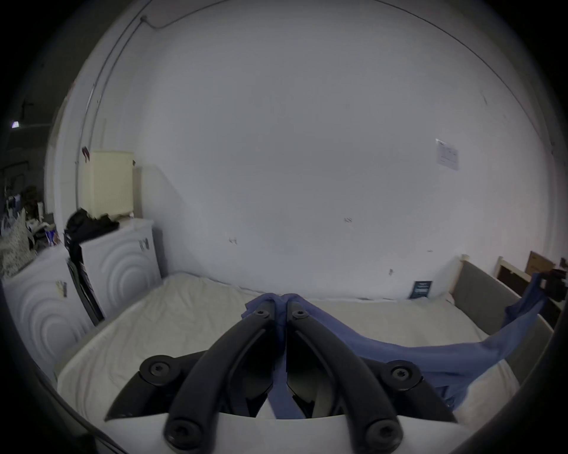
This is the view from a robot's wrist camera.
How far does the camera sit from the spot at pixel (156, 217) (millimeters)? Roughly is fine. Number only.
1044
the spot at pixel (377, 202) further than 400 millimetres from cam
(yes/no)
yes
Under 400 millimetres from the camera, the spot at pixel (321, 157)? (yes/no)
no
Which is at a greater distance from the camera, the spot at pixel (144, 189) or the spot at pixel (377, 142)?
spot at pixel (144, 189)
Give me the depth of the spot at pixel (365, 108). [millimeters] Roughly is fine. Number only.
697
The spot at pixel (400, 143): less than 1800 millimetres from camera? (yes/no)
yes
